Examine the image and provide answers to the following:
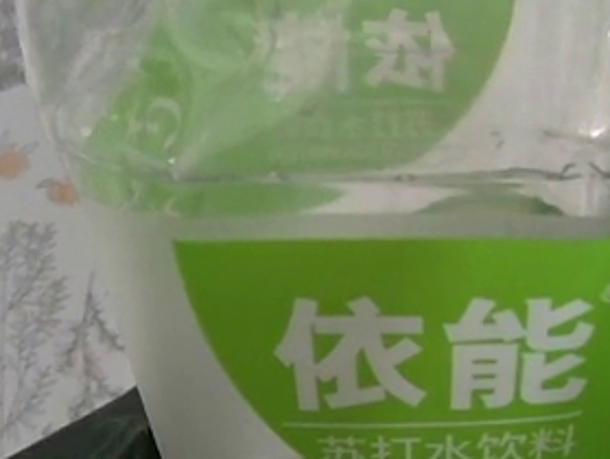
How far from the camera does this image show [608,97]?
0.211 ft

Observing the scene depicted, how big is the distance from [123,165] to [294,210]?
0.014 meters

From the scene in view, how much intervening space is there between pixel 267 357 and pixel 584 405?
0.090 ft

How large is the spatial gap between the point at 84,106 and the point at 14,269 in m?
0.398

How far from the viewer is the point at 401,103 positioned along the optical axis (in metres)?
0.064

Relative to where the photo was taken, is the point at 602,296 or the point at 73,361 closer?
the point at 602,296

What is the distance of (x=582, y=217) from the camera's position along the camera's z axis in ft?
0.201

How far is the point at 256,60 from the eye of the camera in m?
0.068

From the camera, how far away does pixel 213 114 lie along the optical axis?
6.6 cm

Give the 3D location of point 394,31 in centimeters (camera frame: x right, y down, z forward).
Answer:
(0.7, -1.5, 6.7)

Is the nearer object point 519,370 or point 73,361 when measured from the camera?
point 519,370

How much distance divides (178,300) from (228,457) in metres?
0.018

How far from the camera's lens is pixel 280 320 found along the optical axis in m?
0.067

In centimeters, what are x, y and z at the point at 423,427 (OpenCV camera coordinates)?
(1.0, 1.7, 7.2)

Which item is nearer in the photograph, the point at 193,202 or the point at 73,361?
the point at 193,202

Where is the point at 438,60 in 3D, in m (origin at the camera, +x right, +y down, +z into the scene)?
(0.010, -0.013, 0.065)

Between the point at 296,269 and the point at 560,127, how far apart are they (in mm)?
23

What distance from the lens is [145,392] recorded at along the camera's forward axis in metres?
0.082

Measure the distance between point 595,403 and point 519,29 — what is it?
3.2 centimetres

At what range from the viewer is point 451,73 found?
6.5 centimetres

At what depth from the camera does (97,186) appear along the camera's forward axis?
0.070m
